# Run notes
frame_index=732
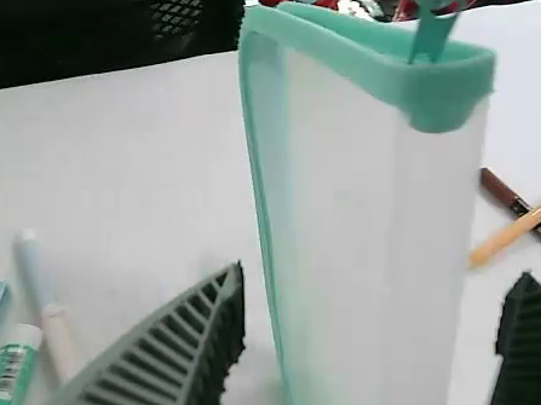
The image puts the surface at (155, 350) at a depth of 9.8 centimetres.
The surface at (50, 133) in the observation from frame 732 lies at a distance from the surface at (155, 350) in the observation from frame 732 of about 41.2 centimetres.
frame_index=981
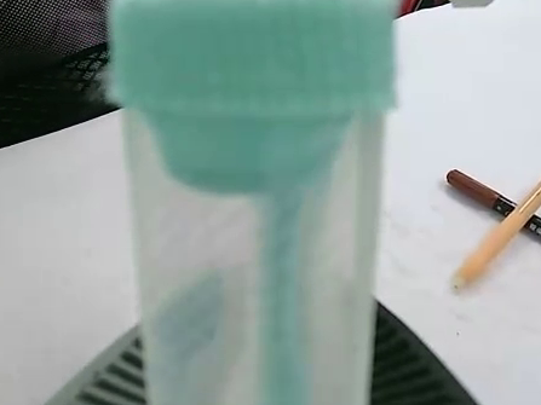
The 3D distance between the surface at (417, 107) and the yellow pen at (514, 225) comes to 18.4 centimetres.
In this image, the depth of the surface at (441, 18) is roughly 66.3 centimetres.
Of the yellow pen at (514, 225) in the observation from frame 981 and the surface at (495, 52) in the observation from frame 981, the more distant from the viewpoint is the surface at (495, 52) in the observation from frame 981.
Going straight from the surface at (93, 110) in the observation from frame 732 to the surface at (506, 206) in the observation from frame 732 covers 36.0 centimetres.
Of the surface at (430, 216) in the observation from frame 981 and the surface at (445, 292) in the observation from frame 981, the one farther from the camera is the surface at (430, 216) in the observation from frame 981.
